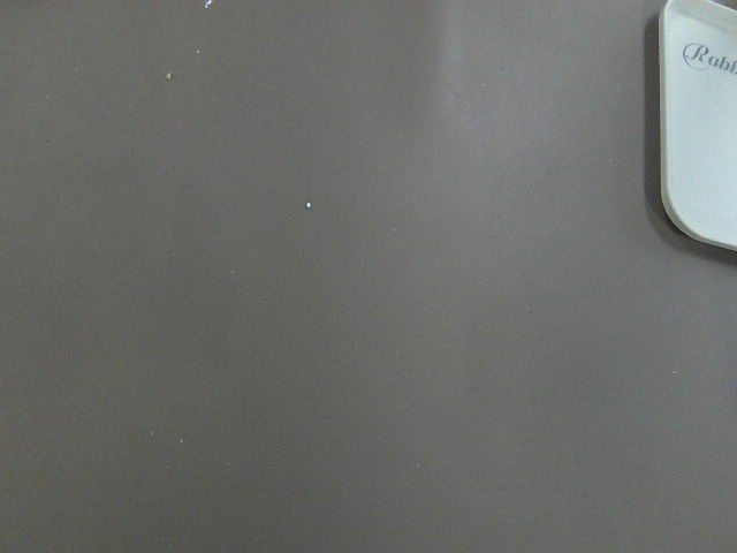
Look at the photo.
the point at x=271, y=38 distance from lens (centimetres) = 34.8
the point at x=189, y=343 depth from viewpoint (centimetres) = 28.6
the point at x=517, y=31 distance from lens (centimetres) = 40.1
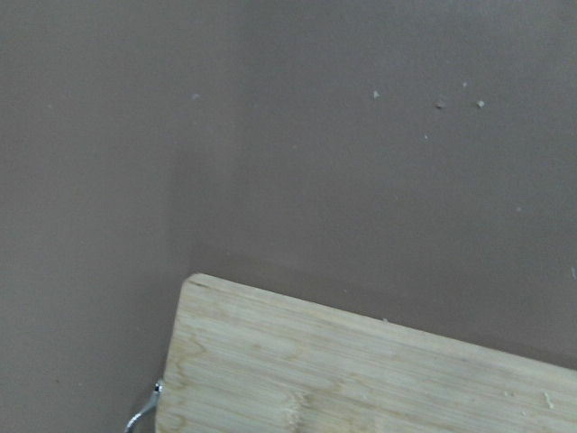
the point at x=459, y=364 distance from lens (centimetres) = 19.9
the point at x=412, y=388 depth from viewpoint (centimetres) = 20.2
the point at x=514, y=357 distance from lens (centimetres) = 20.0
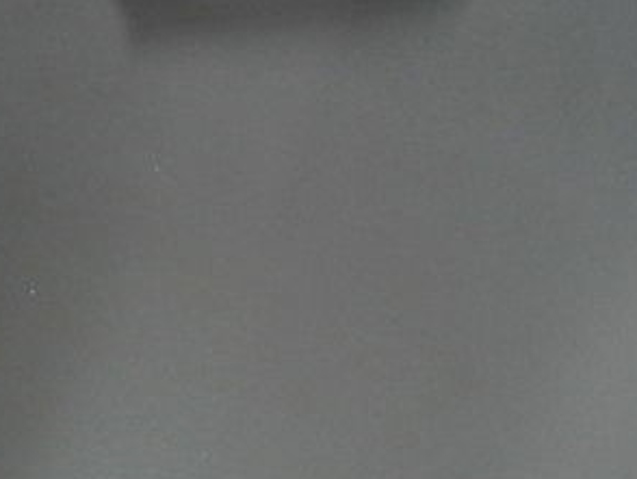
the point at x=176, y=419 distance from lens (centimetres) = 29.4
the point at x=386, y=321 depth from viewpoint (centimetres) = 29.8
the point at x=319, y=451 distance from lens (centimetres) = 29.7
